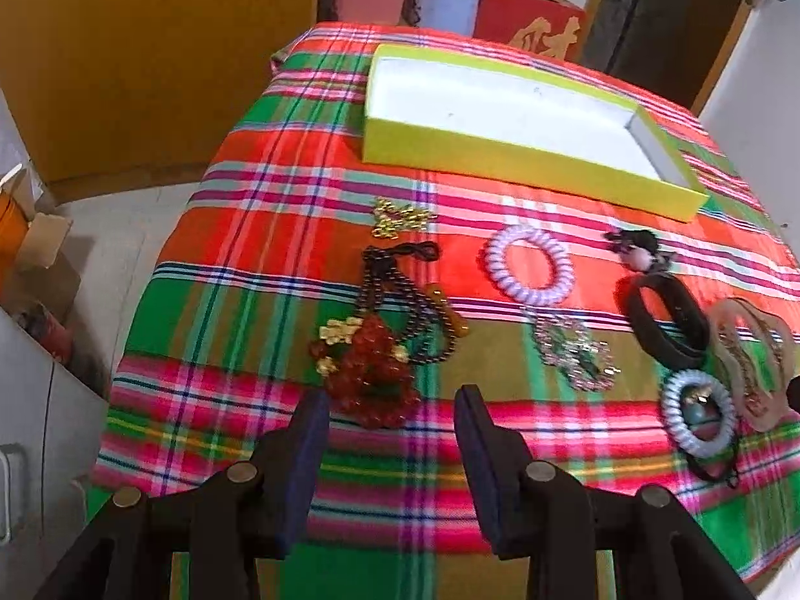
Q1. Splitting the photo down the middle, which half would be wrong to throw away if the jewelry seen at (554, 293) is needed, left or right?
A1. right

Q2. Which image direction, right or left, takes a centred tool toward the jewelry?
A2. right

